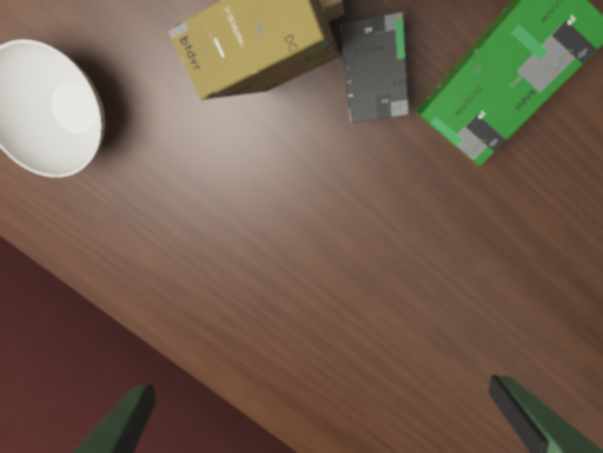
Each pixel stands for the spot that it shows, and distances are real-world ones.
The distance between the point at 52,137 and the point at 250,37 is 26 cm.
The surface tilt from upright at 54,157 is 37 degrees.
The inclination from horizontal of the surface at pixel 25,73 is 49 degrees.
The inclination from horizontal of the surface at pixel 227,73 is 0 degrees.
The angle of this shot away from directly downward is 22 degrees.
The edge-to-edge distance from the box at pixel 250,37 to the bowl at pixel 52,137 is 11 cm.
